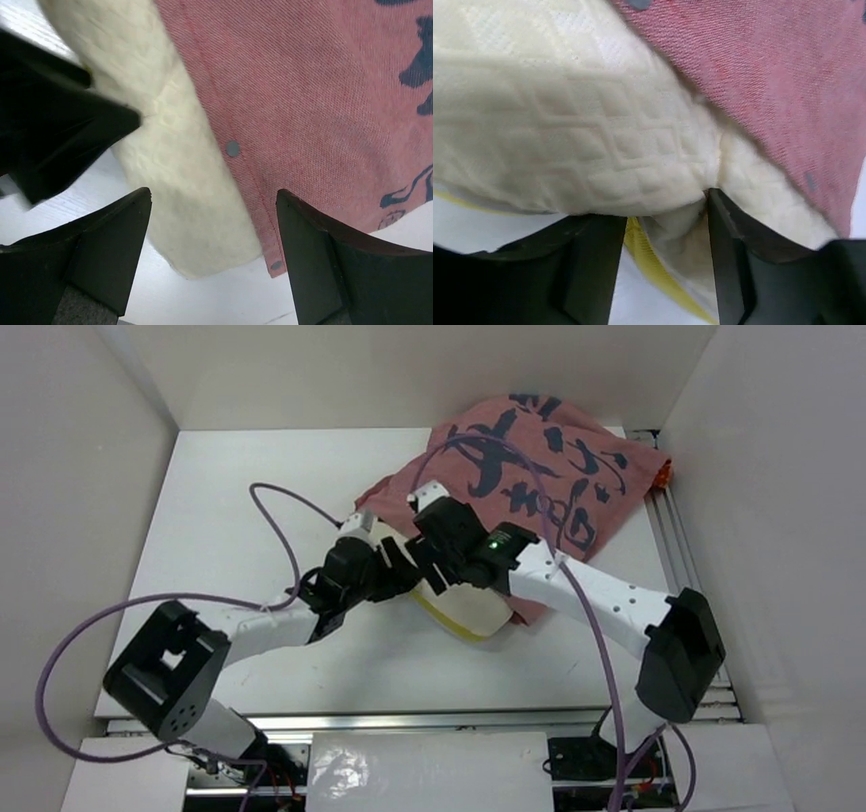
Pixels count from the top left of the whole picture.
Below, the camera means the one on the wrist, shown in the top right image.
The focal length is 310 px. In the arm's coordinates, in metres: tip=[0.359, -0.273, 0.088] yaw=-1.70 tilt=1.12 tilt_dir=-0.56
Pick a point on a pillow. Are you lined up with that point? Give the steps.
Pillow: pixel (546, 125)
Where the gripper would land if it went straight down: (664, 191)
Offset right in the image ~ -0.065 m
Offset up in the image ~ 0.021 m
Image right, in the arm's axes = (cos(yaw), sin(yaw)) = (cos(-1.70), sin(-1.70)) = (-0.129, -0.992)
Image up, in the arm's axes = (-sin(yaw), cos(yaw)) = (0.992, -0.129)
Move = offset right * image right + offset up * image up = -0.065 * (-0.129, -0.992) + 0.021 * (0.992, -0.129) = (0.029, 0.062) m
New position = tip + move = (0.359, -0.273) + (0.029, 0.062) = (0.388, -0.211) m
Length of the move = sqrt(0.029**2 + 0.062**2) = 0.068 m
Lined up (within 0.02 m)? 0.068 >= 0.02, so no
